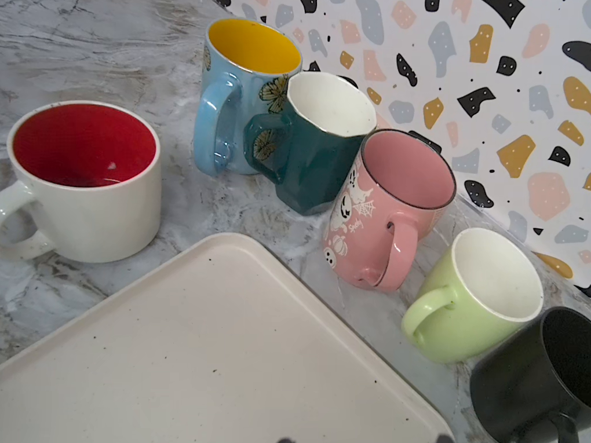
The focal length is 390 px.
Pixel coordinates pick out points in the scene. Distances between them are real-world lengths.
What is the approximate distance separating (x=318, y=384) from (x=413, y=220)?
0.141 m

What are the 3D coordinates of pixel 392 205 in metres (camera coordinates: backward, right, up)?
(-0.284, 0.074, 0.011)

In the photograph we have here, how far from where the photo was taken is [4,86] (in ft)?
1.393

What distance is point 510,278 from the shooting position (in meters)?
0.304

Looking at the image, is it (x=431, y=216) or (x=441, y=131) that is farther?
(x=441, y=131)

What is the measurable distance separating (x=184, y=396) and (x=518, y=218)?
17.81 inches

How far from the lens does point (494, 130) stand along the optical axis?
1.535 feet

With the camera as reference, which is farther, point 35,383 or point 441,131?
point 441,131

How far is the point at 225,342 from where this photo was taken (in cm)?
31.0

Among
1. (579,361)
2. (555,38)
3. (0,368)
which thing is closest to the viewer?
(0,368)

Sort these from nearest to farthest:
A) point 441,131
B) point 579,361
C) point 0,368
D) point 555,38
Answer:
point 0,368 → point 579,361 → point 555,38 → point 441,131

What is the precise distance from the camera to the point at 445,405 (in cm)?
31.5

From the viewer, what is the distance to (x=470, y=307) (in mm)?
264

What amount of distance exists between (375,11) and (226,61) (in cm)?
26.9

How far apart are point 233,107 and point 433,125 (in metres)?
0.300

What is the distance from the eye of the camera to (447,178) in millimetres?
318

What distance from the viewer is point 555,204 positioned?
0.455 meters

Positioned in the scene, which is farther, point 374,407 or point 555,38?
point 555,38

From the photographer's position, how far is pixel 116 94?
0.455 metres

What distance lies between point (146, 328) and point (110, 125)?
0.147 metres

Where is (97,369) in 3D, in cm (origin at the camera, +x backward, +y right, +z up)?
(-28.2, -12.6, -9.2)

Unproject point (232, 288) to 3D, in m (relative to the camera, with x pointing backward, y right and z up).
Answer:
(-0.339, -0.049, -0.053)

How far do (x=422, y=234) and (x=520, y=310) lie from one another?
0.315 ft
